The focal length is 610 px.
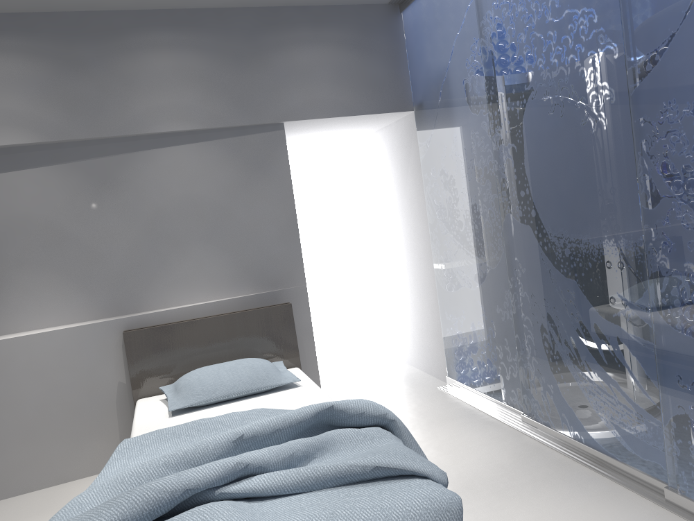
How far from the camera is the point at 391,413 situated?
246cm

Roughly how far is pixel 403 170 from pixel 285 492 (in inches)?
125

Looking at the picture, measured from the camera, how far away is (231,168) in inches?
158

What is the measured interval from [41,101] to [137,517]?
274 centimetres

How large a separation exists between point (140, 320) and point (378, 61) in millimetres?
2351

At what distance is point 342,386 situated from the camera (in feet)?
16.0

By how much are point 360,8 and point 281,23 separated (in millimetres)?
577

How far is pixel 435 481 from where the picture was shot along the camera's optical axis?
1.99 meters

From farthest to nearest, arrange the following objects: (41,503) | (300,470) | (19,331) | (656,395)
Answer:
(19,331)
(41,503)
(656,395)
(300,470)

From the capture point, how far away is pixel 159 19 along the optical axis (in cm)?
381

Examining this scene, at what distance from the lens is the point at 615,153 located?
2503 millimetres

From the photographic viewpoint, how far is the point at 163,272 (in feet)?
12.8

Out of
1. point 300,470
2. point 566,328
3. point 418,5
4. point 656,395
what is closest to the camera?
point 300,470

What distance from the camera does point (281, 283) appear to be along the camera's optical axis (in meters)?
4.13

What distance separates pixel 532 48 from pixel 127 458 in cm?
257

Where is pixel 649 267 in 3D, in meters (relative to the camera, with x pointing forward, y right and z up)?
(2.39, 1.17, -0.03)

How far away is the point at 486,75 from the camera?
333 cm

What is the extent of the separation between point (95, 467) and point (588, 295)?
2.94m

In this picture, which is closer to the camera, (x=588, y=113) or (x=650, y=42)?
(x=650, y=42)

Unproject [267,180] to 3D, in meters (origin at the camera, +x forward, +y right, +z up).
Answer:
(4.08, -0.53, 0.53)

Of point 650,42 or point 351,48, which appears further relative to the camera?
point 351,48

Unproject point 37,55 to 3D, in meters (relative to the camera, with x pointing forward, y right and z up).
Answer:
(3.60, -1.82, 1.20)
